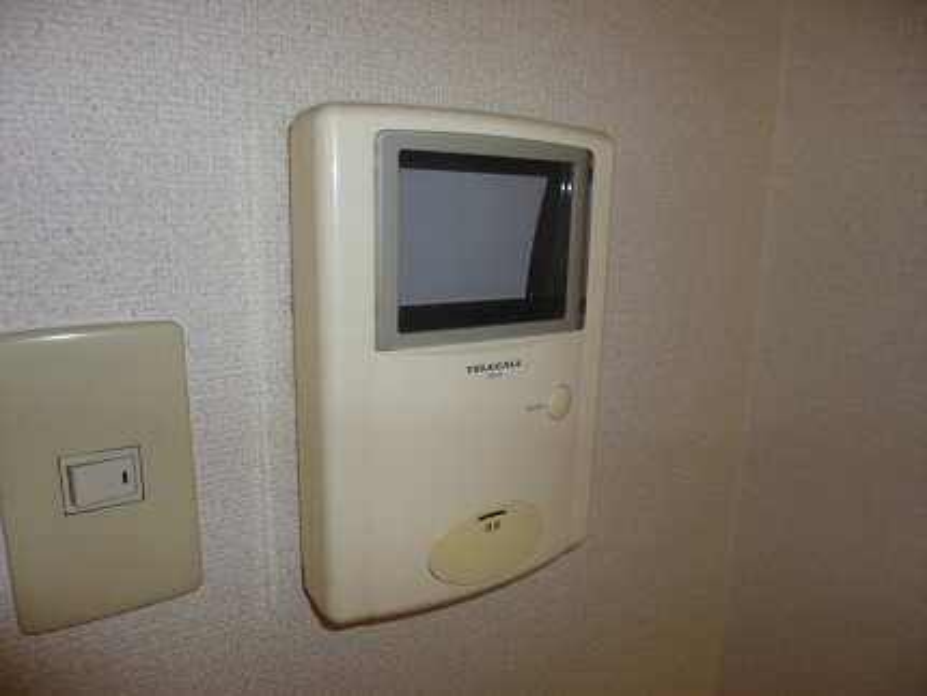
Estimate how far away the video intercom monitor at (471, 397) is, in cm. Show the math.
Edge pixels: (448, 109), (448, 604)
True span: about 24.4 cm
Apparent span = 604 - 109 = 495 px
Focal length: about 640 px
Depth = focal length * true span / apparent span = 640 * 24.4 / 495 = 31.5 cm
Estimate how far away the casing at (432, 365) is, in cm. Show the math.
Edge pixels: (448, 109), (448, 604)
True span: about 24.4 cm
Apparent span = 604 - 109 = 495 px
Depth = focal length * true span / apparent span = 640 * 24.4 / 495 = 31.5 cm
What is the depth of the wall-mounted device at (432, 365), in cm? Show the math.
Edge pixels: (448, 109), (448, 604)
True span: about 24.4 cm
Apparent span = 604 - 109 = 495 px
Depth = focal length * true span / apparent span = 640 * 24.4 / 495 = 31.5 cm
